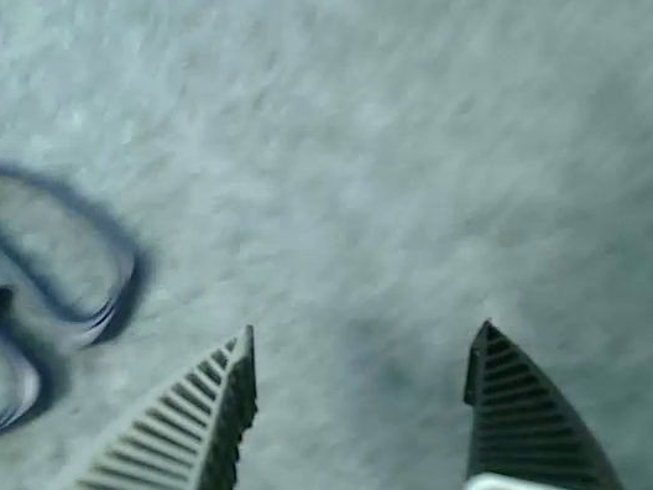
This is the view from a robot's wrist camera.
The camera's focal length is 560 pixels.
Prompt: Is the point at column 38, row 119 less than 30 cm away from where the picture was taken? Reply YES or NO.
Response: YES

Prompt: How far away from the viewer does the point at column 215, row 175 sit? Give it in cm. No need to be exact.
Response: approx. 16 cm

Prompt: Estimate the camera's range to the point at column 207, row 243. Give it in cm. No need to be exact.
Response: approx. 16 cm

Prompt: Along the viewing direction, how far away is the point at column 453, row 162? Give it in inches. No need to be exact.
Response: approx. 6 in

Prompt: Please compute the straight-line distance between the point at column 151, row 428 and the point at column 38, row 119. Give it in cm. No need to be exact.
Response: approx. 12 cm

